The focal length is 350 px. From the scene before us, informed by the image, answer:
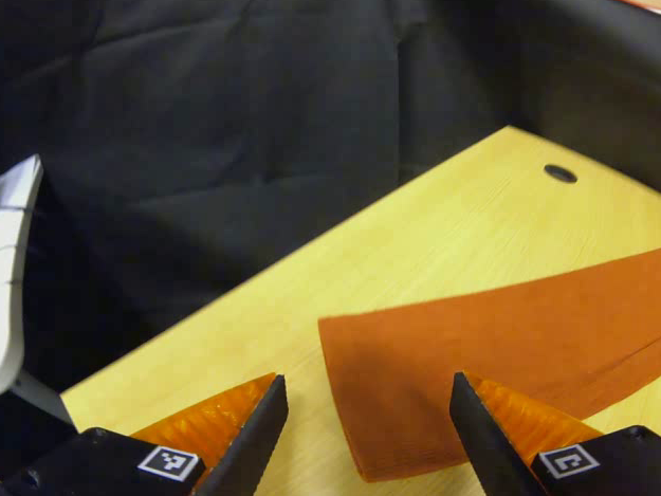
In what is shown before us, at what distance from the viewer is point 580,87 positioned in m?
0.37

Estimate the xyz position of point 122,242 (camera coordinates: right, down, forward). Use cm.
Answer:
(-44.5, -1.2, 62.2)

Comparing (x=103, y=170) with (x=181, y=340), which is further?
(x=103, y=170)

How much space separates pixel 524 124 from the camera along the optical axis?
1.678 feet

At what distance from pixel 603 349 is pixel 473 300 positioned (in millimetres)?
116

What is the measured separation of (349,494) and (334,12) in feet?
2.26

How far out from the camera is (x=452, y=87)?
54.9 centimetres

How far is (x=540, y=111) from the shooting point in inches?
18.29

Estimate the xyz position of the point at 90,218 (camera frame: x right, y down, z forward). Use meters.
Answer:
(-0.499, -0.067, 0.568)

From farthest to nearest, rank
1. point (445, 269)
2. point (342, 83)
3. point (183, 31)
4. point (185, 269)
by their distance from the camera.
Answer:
point (185, 269), point (342, 83), point (183, 31), point (445, 269)

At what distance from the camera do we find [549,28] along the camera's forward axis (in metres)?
0.33

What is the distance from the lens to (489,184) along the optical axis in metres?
0.37

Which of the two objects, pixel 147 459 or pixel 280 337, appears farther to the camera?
pixel 280 337

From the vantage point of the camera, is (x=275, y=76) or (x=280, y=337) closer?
(x=280, y=337)

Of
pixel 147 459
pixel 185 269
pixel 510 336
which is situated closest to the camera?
pixel 147 459

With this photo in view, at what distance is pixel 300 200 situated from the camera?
67.0cm

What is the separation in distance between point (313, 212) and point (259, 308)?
18.34 inches

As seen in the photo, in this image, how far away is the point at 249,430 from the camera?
4.03 inches

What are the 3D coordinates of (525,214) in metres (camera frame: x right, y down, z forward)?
(0.210, -0.042, 0.323)

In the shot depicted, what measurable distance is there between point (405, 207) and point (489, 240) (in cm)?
9.3

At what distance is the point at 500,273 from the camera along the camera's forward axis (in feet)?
0.85

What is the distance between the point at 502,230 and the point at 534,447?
26.9cm

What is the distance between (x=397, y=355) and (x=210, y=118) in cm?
52.9
